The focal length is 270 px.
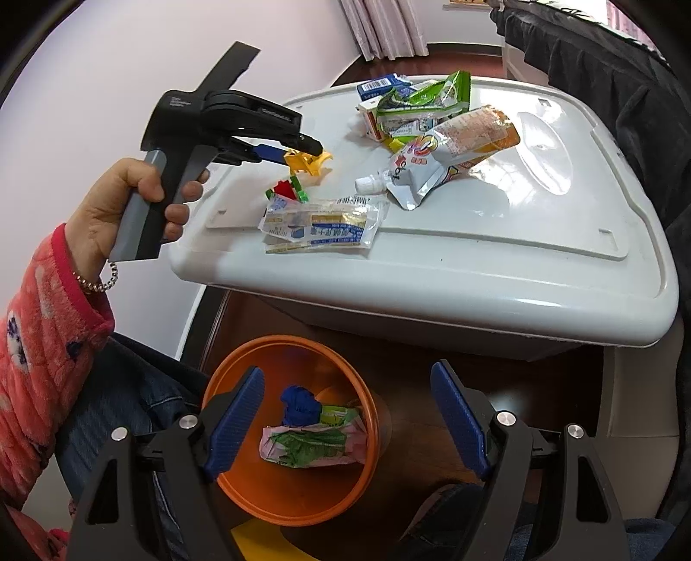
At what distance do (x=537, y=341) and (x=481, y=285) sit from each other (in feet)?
0.626

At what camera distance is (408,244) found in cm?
21.0

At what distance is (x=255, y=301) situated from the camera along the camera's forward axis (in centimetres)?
70.9

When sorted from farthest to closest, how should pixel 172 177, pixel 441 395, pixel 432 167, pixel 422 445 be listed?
pixel 422 445
pixel 432 167
pixel 172 177
pixel 441 395

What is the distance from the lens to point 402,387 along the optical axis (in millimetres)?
492

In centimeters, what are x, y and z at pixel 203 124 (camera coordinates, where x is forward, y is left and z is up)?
(14.2, 10.7, 12.9)

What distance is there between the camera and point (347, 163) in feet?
0.931

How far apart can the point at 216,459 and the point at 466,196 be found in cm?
25.5

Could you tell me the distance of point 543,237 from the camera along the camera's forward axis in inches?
6.79

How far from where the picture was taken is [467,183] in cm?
21.9

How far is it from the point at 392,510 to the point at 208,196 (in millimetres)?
653

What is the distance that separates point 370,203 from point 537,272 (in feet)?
0.511

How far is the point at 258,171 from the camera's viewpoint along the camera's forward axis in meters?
0.342

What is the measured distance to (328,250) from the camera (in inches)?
9.04

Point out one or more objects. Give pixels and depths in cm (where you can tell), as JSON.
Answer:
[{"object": "clear printed wrapper", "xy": [320, 225]}, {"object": "orange bin", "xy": [259, 496], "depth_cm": 26.3}]

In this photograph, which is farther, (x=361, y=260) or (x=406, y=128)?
(x=406, y=128)

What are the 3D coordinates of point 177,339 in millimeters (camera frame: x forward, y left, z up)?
(604, 460, -108)

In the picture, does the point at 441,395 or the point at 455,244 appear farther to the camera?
the point at 455,244
